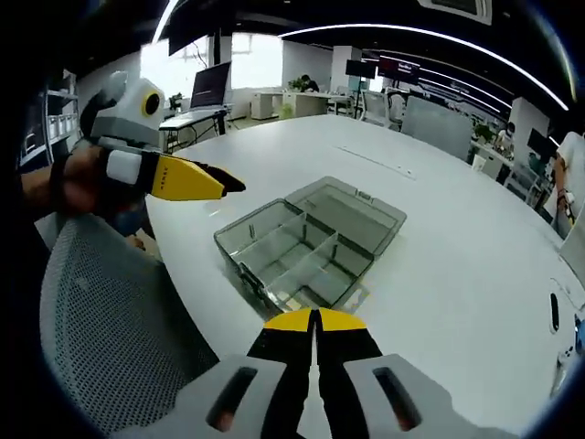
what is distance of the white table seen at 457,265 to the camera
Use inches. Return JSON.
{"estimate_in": 9.8}
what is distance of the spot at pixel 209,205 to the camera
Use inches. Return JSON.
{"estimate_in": 13.4}
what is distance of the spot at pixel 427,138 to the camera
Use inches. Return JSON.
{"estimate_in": 36.6}
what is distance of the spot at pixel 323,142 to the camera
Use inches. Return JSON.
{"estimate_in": 25.4}
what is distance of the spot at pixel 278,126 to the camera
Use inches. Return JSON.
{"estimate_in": 32.2}
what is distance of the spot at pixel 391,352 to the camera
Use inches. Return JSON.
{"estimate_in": 6.3}
